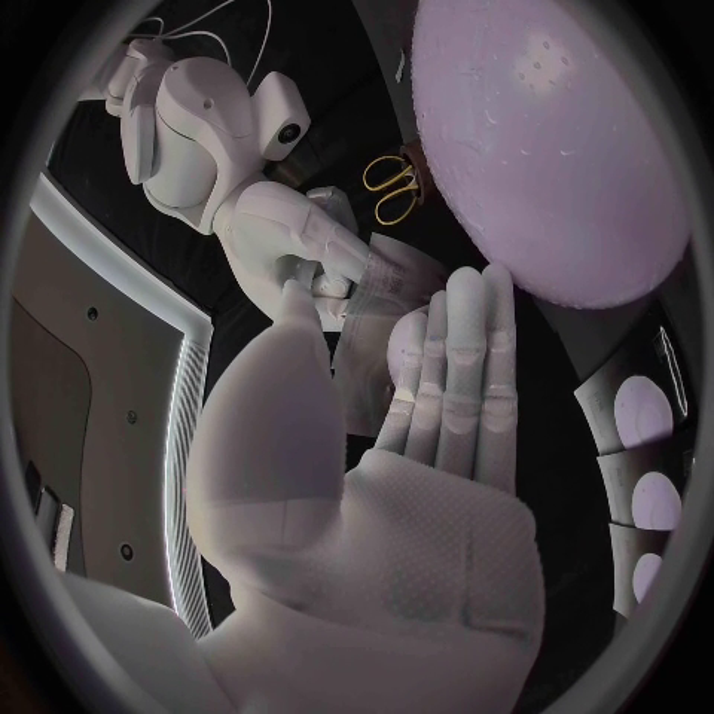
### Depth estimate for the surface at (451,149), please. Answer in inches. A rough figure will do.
2

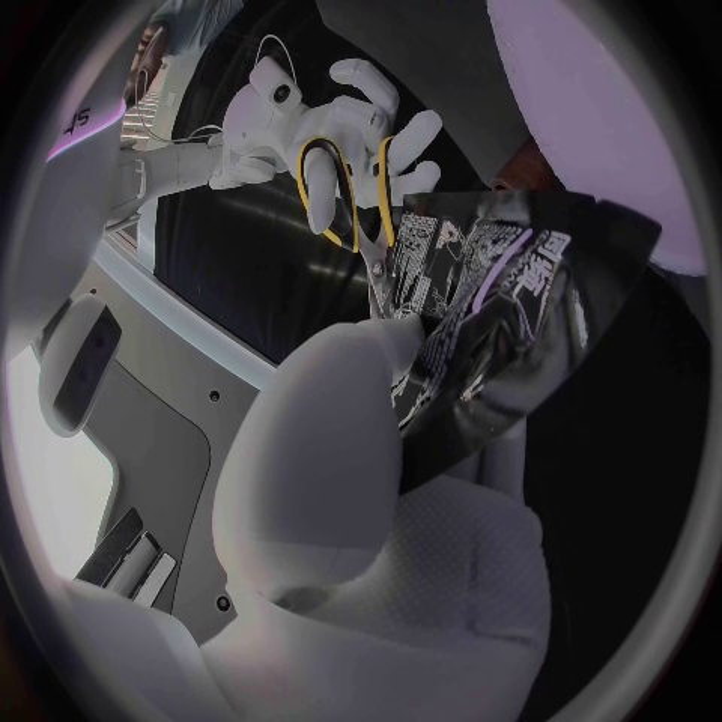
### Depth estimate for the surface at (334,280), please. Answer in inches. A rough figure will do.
50

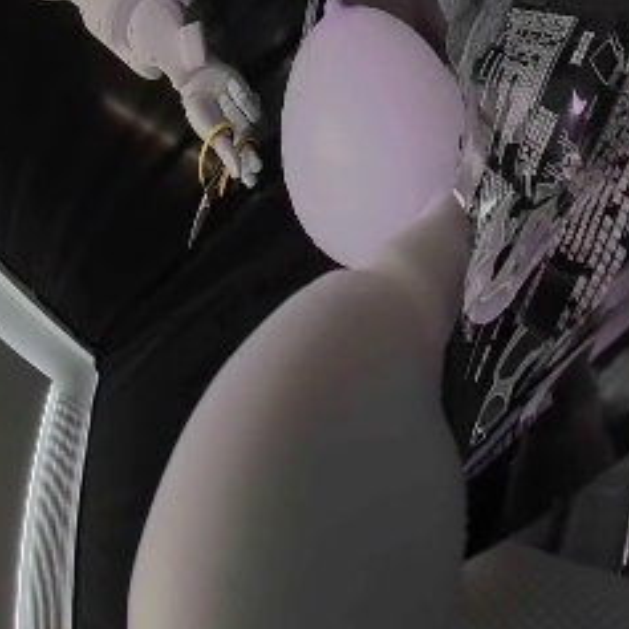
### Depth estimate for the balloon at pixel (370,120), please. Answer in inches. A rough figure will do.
9

